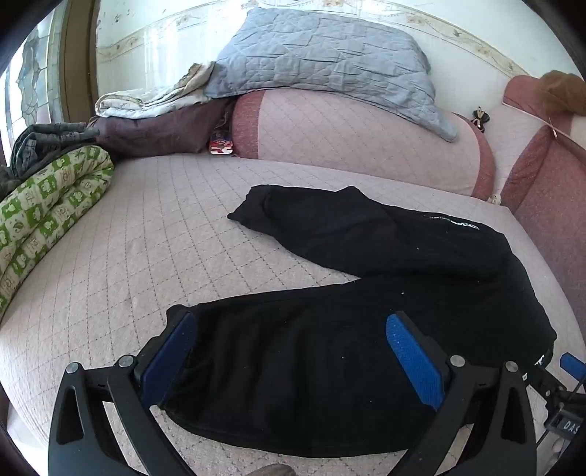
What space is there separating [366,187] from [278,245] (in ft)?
0.859

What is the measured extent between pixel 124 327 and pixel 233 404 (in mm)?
144

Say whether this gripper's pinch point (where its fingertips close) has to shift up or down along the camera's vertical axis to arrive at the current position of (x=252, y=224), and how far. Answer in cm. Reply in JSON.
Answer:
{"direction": "up", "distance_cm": 6.4}

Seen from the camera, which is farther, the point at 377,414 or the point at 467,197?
the point at 467,197

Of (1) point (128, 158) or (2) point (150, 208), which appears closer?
(2) point (150, 208)

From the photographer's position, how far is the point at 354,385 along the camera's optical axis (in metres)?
0.164

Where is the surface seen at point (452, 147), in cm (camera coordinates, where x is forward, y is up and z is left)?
(45.0, 26.6, -43.4)

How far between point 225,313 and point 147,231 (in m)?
0.206

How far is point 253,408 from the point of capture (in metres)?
0.144

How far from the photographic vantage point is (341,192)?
37.9 centimetres

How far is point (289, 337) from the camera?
0.198 metres

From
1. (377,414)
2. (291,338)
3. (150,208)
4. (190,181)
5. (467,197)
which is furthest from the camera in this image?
(467,197)

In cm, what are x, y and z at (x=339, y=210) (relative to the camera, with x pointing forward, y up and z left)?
(34.2, 5.4, -7.4)

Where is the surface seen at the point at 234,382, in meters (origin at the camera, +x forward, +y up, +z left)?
(0.161, -0.116, 0.048)

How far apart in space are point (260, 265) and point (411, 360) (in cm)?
21.2

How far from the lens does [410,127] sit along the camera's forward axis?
45.6cm

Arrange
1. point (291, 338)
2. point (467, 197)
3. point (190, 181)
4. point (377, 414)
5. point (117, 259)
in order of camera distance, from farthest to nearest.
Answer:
point (467, 197), point (190, 181), point (117, 259), point (291, 338), point (377, 414)

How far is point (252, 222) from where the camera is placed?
31.0 cm

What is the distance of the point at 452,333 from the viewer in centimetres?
19.1

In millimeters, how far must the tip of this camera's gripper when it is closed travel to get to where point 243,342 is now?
91

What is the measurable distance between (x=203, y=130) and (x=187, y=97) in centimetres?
12.2

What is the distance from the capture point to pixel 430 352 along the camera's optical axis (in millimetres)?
69

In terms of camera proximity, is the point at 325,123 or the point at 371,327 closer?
the point at 371,327

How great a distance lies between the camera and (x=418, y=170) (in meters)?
0.502

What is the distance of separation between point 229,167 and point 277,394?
0.476 metres

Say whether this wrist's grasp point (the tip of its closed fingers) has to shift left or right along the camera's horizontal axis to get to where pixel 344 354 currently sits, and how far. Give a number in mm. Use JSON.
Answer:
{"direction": "right", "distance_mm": 49}

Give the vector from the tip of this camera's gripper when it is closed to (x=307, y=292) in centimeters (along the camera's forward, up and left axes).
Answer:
(11.1, -1.6, -1.7)
